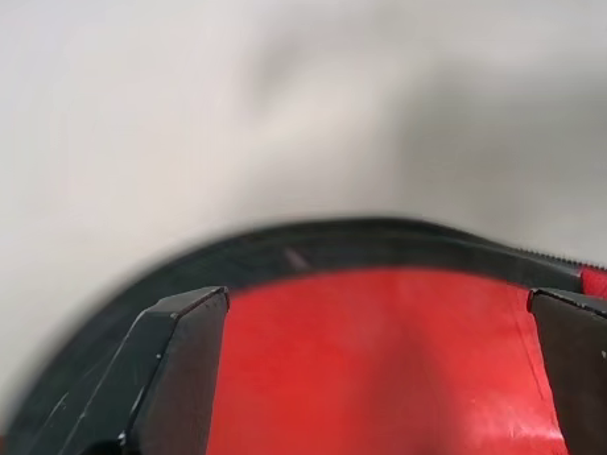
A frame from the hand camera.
[request] i need the depth for point 562,408
Report lengths in cm.
[reply] 8cm
[request] distance from camera to point 203,438, in cm?
[reply] 8cm
[request] Would point 594,388 be more than 5cm from the camera in this shot? (Y/N)
[reply] Y
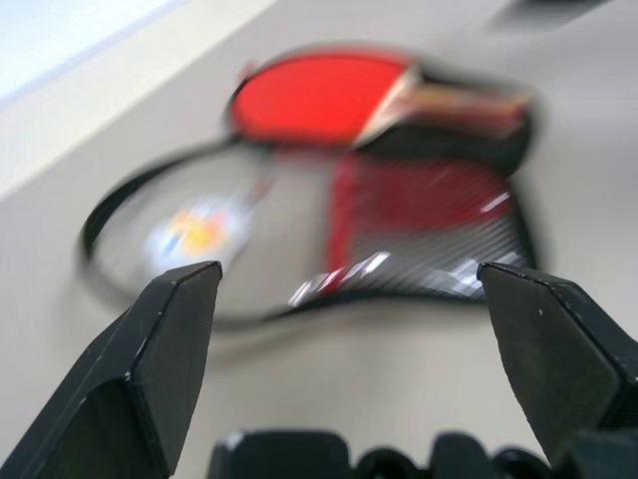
[request] i need the depth for point 535,365
Report lengths in cm.
[reply] 8cm
[request] distance from camera to point 77,364, in cm?
[reply] 6cm
[request] Would point 548,417 be more than 20cm from the camera in this shot? (Y/N)
[reply] N
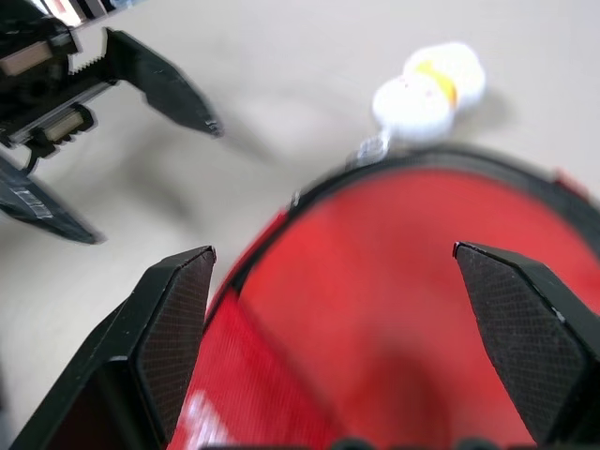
[request] i need the depth for point 270,264
Report lengths in cm.
[reply] 19cm
[request] distance from camera to point 306,226, in cm?
[reply] 20cm
[request] Would point 480,257 be more than 4cm from the camera in this shot? (Y/N)
[reply] Y
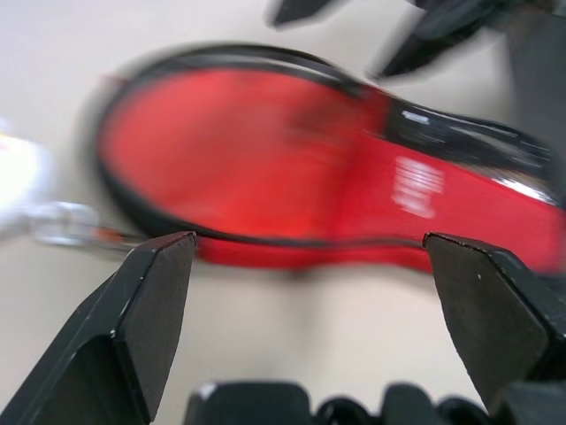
[request] i need the depth for point 152,363
Report lengths in cm.
[reply] 7cm
[request] distance from camera to point 500,368, in cm?
[reply] 7cm
[request] Would point 153,382 be more than 10cm from the camera in this shot? (Y/N)
[reply] N
